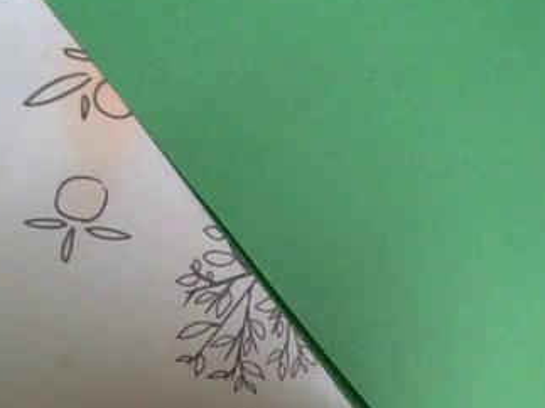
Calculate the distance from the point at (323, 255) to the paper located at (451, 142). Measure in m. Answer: 0.029 metres
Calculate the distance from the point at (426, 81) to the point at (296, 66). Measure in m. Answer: 0.022 metres
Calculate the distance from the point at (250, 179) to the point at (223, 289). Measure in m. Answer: 0.015 metres
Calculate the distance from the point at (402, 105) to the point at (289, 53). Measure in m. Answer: 0.020 metres
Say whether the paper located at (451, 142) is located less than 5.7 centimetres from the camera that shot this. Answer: no
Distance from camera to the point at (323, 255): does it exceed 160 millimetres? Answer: no
